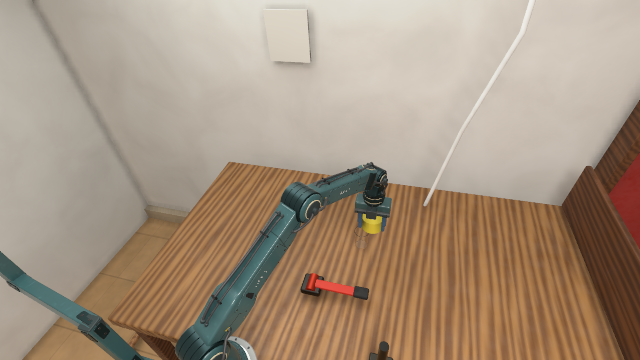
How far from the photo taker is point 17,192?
1.57 meters

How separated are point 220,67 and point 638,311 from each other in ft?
5.66

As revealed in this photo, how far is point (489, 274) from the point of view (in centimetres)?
114.1

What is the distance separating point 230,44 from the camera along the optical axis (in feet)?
4.60

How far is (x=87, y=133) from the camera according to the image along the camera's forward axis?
1884 mm

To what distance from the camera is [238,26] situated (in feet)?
4.40

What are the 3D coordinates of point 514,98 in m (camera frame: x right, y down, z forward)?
(0.754, -0.316, 1.237)

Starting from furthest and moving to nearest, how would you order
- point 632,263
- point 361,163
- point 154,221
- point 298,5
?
point 154,221
point 361,163
point 298,5
point 632,263

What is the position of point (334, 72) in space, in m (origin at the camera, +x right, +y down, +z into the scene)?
(0.062, -0.458, 1.361)

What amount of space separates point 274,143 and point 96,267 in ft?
4.81

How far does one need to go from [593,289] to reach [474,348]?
495 mm

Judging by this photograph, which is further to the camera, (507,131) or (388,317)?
(507,131)

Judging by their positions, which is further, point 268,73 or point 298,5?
point 268,73

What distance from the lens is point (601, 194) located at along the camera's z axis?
1.11 meters

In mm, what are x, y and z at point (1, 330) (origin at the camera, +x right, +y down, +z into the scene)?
(-1584, 749, 1588)

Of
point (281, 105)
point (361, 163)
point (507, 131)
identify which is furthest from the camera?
point (361, 163)

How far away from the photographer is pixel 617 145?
120.4cm

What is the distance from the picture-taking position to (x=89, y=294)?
1.97m

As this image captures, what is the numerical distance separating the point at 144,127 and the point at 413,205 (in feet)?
5.20

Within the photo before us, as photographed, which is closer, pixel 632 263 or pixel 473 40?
pixel 632 263

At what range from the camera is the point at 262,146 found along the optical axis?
1.74 m

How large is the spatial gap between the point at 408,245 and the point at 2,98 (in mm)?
1925

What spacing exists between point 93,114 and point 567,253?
8.118 ft
